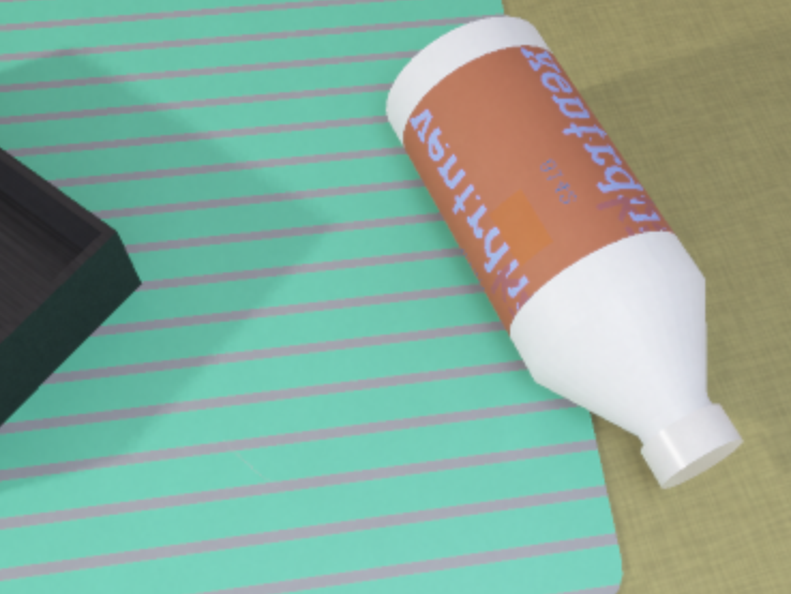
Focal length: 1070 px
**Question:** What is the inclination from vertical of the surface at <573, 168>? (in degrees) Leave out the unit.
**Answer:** 84

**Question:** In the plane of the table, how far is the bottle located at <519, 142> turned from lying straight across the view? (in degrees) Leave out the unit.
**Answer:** 65

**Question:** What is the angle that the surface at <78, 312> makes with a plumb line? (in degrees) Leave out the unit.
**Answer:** 0

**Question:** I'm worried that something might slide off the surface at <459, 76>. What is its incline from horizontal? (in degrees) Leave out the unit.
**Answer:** 23

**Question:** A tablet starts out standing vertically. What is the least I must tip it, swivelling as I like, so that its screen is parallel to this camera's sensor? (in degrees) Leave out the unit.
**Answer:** 64

